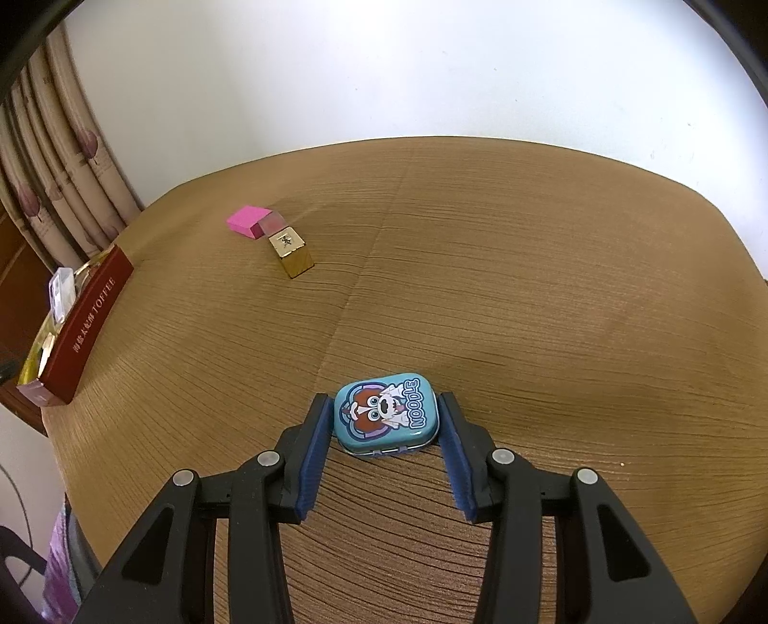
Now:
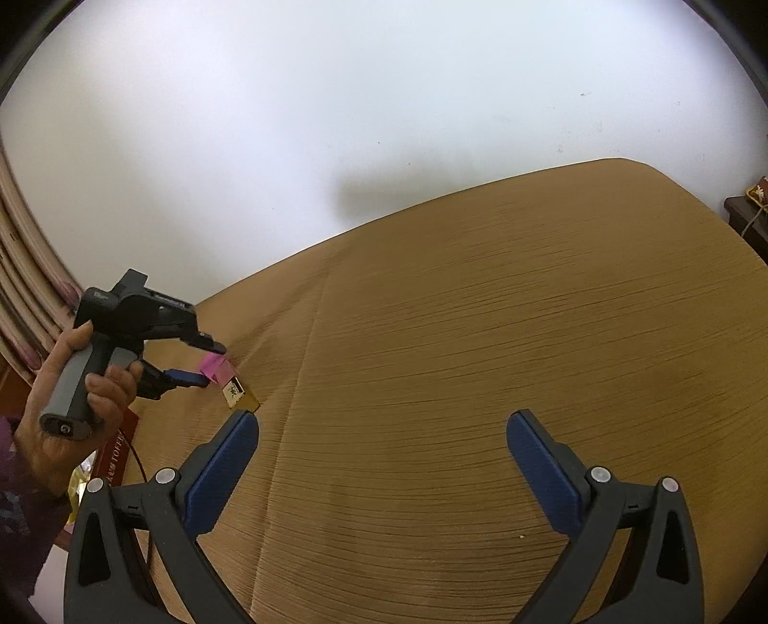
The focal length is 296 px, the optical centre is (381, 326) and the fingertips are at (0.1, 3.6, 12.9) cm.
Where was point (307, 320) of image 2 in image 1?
[385, 196]
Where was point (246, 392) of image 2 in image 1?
[305, 243]
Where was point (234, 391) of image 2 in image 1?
[289, 240]
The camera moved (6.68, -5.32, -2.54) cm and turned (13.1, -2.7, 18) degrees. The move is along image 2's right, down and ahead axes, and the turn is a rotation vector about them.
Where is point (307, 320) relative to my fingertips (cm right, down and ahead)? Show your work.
In image 1: (385, 196)
Lens distortion: small
Without the rotation = (385, 196) rotated by (-13.1, 2.7, -18) degrees = (371, 272)
Parallax in x = 371 - 307 = 64 px
Pixels from centre = 371 - 381 = -10 px
Depth = (focal length · move right - pixels from centre · move ahead) / parallax = (296 · 6.68 - (-10) · (-2.54)) / 64 = (1977.28 - 25.4) / 64 = 1951.88 / 64 = 30.5 cm
Right of the camera ≈ -7.8 cm
Down from the camera ≈ -0.6 cm
Offset = (right, down, depth) - fingertips = (-7.8, -0.6, 30.5) - (0.1, 3.6, 12.9) = (-7.9, -4.2, 17.6) cm
Would closing now pinch that exact spot? no
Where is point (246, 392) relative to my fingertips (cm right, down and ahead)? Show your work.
In image 1: (305, 243)
Lens distortion: too large to triangulate
Estimated depth ≈ 25.1 cm
Right of the camera ≈ -12.6 cm
Down from the camera ≈ 6.1 cm
Offset = (right, down, depth) - fingertips = (-12.6, 6.1, 25.1) - (0.1, 3.6, 12.9) = (-12.7, 2.5, 12.2) cm
Would closing now pinch that exact spot? no
